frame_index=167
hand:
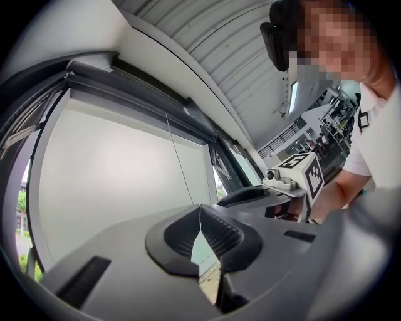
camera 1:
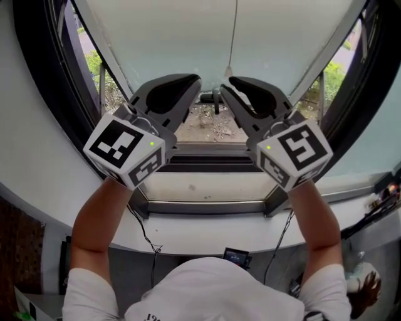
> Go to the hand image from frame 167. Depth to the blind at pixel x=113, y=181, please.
23.9 cm
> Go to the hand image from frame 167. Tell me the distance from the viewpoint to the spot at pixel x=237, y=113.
193.2 cm
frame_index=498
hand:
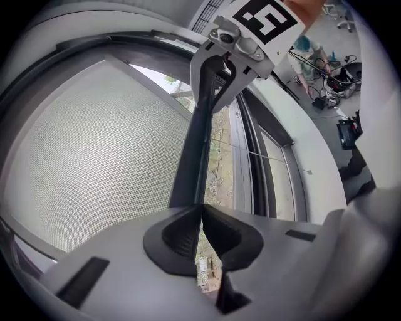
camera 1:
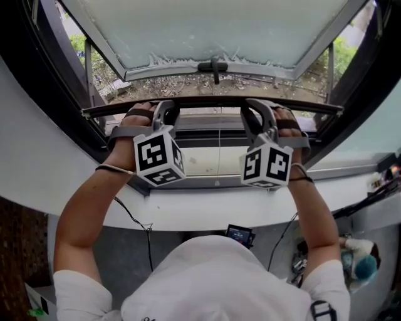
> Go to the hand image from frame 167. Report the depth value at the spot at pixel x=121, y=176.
26.7 cm
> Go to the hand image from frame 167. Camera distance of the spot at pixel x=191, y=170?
54.6 cm
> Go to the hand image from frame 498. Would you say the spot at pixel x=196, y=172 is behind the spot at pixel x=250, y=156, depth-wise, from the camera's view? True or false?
False
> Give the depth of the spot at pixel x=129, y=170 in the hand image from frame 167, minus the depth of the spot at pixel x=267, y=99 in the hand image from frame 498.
-70.4 cm
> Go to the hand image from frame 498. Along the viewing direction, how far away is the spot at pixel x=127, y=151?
30.0 cm
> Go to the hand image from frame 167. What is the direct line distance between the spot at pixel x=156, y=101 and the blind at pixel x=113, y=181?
32.8 cm
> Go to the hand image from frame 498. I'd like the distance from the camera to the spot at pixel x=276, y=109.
85.4 cm
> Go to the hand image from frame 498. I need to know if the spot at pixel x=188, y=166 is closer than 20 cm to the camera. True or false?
True
